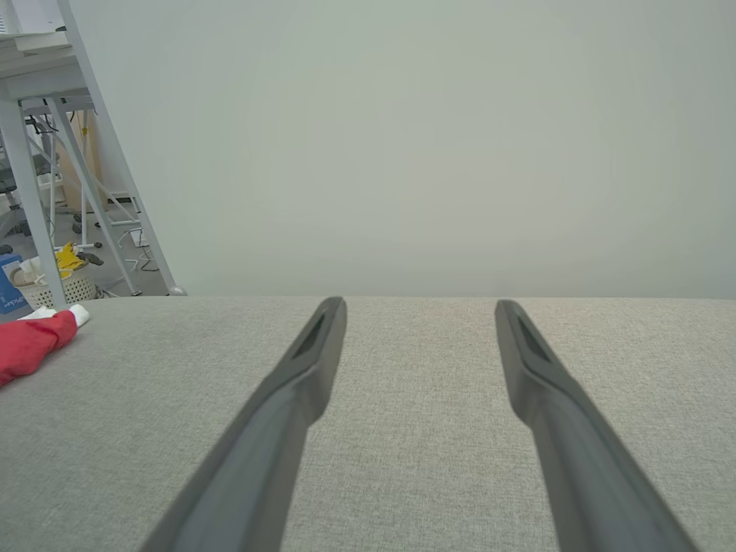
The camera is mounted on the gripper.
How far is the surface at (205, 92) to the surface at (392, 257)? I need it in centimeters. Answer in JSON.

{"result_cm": 42.9}

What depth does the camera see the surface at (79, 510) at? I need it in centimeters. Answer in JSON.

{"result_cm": 26.6}

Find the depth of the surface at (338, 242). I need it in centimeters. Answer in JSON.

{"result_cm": 72.5}

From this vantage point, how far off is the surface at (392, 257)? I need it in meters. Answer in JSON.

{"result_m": 0.703}

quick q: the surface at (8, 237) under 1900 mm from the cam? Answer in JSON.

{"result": false}

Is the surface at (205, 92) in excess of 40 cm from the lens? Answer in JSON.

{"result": true}

